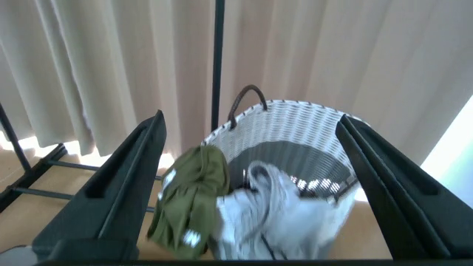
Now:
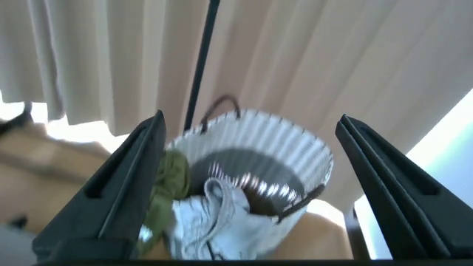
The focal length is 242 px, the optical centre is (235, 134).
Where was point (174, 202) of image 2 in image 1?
[218, 198]
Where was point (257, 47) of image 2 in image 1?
[270, 35]
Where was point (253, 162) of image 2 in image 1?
[289, 154]
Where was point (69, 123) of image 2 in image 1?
[101, 154]
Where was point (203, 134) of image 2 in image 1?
[233, 129]
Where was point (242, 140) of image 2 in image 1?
[273, 131]
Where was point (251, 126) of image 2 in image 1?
[280, 115]
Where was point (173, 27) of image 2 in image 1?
[183, 34]
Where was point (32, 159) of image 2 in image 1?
[72, 191]
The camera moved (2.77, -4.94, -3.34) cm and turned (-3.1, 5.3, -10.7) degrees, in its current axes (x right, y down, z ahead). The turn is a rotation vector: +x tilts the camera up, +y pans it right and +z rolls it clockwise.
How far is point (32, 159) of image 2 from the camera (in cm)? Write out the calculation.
Match in image 1: (72, 191)
Lens distortion: small
With the camera's turn undone = (72, 191) rotated by (3.1, -5.3, 10.7) degrees = (32, 146)
Shift in y = 146 - 159 = -13 px
Pixels from centre = 146 - 134 = 12 px
Depth = (focal length * move down - pixels from centre * move ahead) / shift = (242 * (-4.94) - 12 * (-3.34)) / (-13) = (-1195.48 - (-40.08)) / (-13) = -1155.4 / (-13) = 88.9 cm
